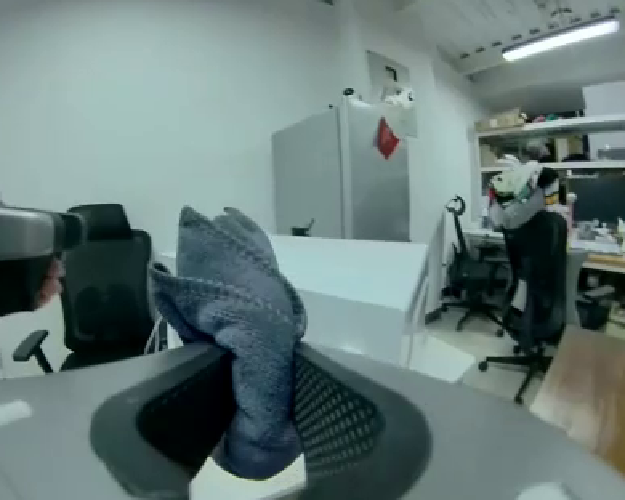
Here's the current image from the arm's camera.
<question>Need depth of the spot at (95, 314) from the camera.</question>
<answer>0.87 meters</answer>
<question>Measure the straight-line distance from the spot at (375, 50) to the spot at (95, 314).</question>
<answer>2.39 meters</answer>
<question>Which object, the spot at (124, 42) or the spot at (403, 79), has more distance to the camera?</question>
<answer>the spot at (403, 79)</answer>
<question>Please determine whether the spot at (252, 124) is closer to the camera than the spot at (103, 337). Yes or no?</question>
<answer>no</answer>
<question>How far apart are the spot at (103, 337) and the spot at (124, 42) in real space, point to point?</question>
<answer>1.60 meters</answer>
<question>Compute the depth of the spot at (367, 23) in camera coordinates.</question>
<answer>1.35 meters</answer>
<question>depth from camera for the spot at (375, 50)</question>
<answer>1.41 meters</answer>
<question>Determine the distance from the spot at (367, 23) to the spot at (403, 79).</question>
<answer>0.50 meters</answer>
